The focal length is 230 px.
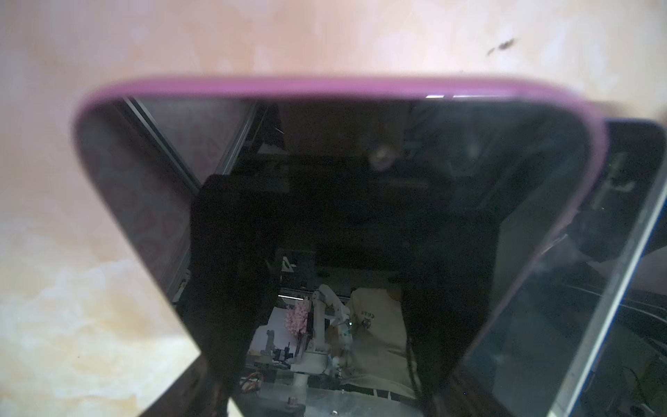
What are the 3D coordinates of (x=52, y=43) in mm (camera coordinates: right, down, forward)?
(-88, -50, 75)

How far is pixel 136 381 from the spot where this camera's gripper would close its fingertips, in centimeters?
9.9

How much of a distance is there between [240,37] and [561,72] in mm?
109

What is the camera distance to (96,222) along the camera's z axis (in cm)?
9.2

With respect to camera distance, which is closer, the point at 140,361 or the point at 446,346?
the point at 446,346

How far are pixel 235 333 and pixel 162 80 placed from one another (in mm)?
85

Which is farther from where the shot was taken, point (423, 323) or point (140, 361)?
point (140, 361)

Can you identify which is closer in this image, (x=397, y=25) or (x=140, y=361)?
(x=397, y=25)

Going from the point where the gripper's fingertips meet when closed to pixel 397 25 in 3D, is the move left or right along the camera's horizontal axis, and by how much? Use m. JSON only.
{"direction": "right", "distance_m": 0.024}

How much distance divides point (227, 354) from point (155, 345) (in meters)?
0.06

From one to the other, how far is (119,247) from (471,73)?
14.7cm

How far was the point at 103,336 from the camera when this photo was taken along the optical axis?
0.11 metres

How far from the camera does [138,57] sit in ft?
0.25

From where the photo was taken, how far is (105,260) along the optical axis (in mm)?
97

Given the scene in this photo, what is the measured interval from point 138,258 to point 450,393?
0.12 metres

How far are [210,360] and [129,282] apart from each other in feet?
0.18

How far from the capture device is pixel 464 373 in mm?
69

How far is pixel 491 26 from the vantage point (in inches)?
2.99

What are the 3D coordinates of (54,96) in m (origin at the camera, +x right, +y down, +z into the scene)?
(-0.092, -0.036, 0.080)

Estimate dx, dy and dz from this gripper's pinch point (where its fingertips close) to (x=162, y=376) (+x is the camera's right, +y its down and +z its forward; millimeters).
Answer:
(-79, 26, 21)

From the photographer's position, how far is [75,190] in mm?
89

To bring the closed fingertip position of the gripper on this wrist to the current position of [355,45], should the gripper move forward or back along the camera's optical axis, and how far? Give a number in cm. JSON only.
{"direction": "back", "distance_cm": 1.7}

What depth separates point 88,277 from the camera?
99mm

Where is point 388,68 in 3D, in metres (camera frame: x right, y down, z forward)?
(0.022, -0.044, 0.079)

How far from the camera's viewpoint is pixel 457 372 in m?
0.07
